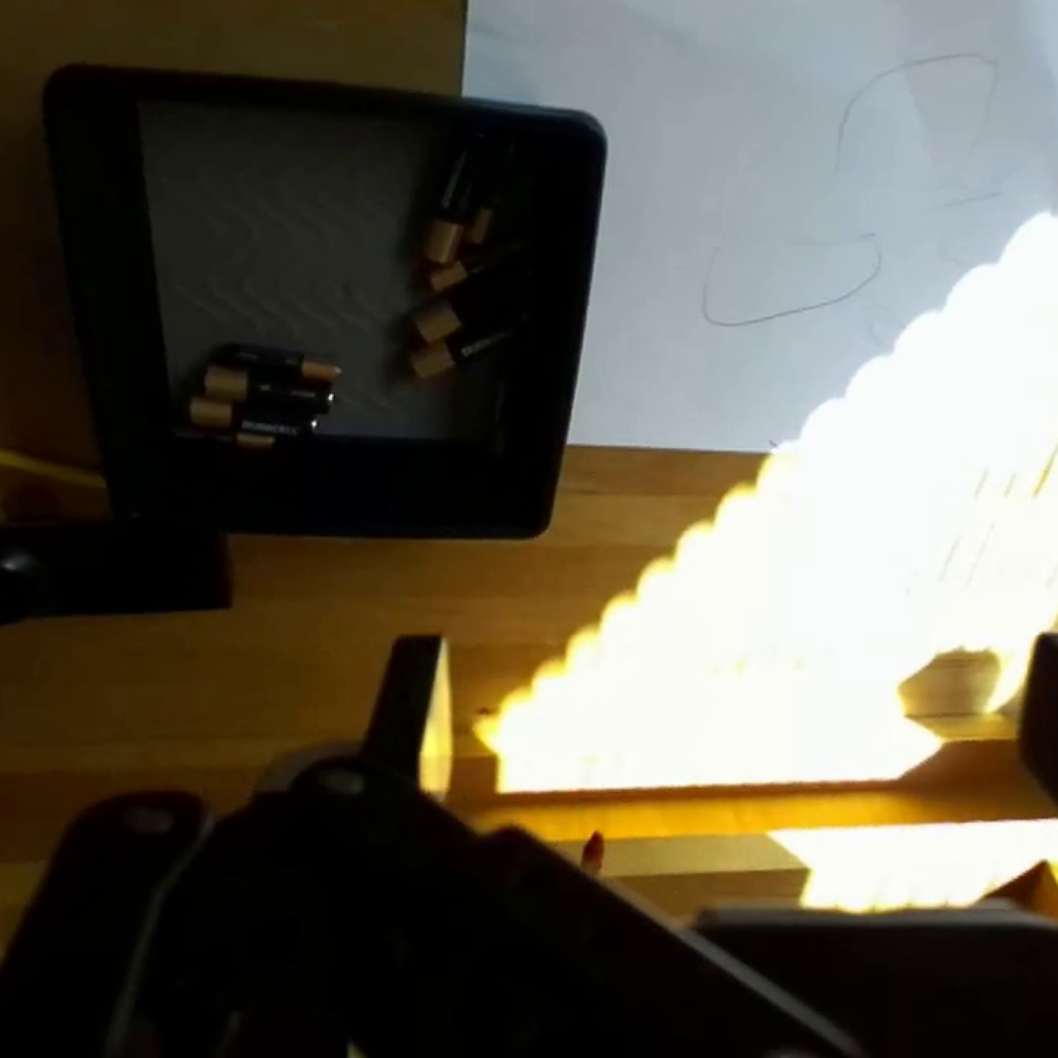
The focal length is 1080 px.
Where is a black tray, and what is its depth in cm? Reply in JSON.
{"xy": [282, 221], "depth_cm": 38.9}
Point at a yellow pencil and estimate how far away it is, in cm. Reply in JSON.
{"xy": [13, 460], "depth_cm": 44.3}
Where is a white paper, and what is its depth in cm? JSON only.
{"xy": [651, 293], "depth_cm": 43.0}
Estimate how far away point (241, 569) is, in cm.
49.6
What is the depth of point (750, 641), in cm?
56.1
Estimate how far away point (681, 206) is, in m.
0.41
